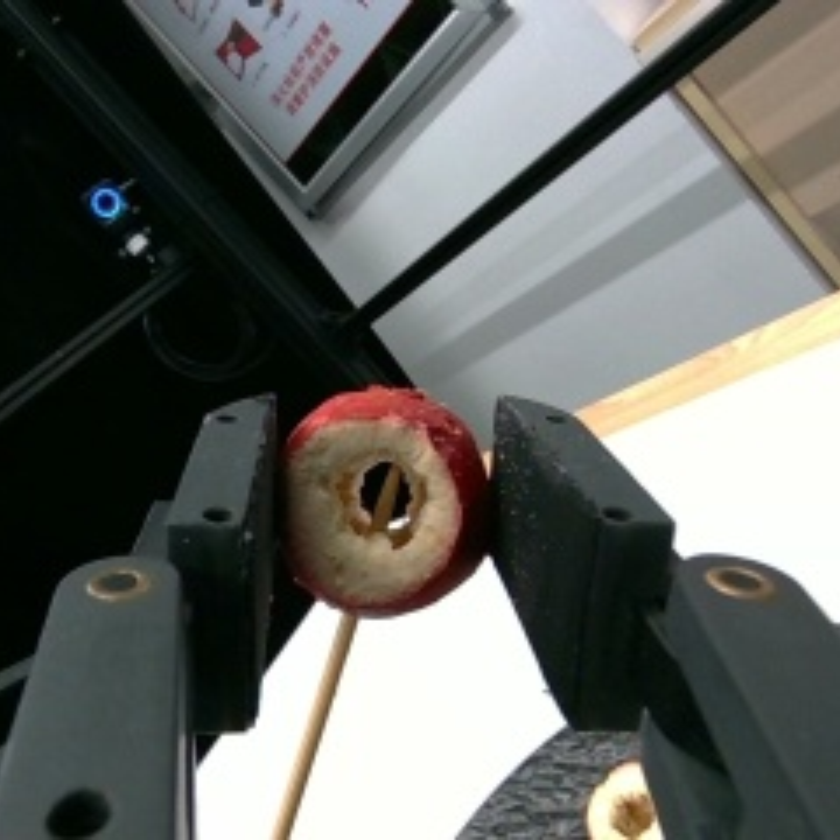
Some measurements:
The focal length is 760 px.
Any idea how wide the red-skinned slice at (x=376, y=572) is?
Best guess: 0.025 metres.
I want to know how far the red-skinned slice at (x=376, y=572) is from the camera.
Close to 0.094 metres.
